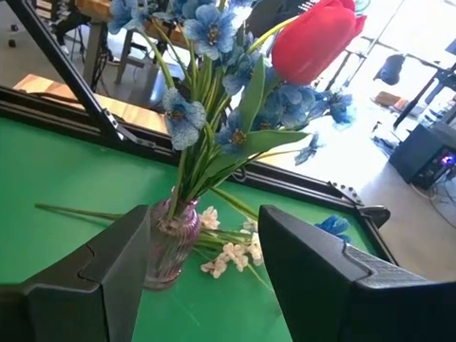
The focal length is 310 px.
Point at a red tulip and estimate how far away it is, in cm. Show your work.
Position in the image: (312, 41)
Endpoints: (296, 18), (335, 57)
Size in the image = √((335 − 296)² + (57 − 18)²) = 55 px
Physical size ≈ 2.7 cm
Depth = focal length × physical size ÷ size in the image = 310 × 2.7 ÷ 55 = 15.2 cm
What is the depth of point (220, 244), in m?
0.41
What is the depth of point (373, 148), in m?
3.51
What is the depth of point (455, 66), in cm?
324.8
